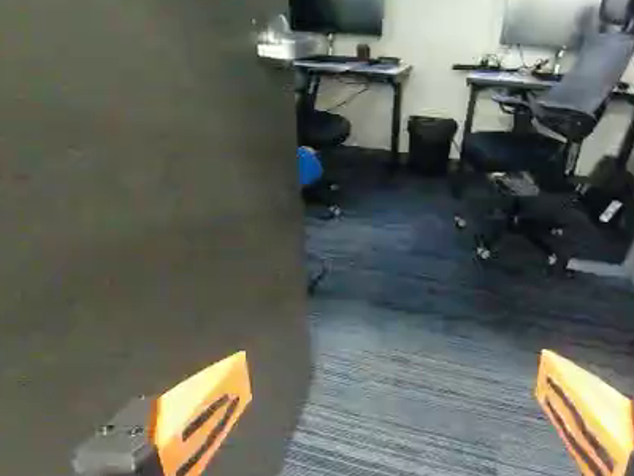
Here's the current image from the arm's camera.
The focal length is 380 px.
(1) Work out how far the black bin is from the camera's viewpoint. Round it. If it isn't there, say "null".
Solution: 2.9 metres.
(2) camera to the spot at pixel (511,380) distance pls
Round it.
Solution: 1.2 metres.
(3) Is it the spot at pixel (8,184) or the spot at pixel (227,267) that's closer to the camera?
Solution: The spot at pixel (8,184).
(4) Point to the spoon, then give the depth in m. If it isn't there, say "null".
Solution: null
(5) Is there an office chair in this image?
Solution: Yep.
